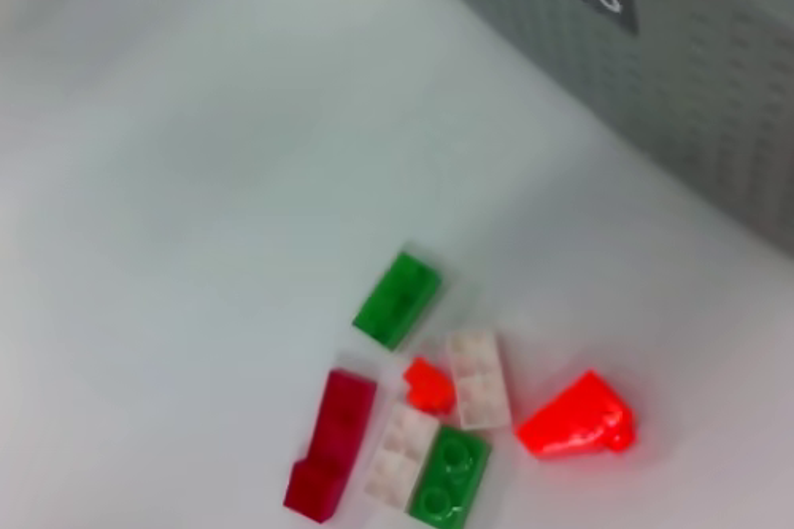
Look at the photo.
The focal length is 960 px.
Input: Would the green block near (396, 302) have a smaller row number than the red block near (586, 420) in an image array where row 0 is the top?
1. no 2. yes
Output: 2
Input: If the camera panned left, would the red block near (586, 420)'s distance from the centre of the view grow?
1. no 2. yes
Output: 2
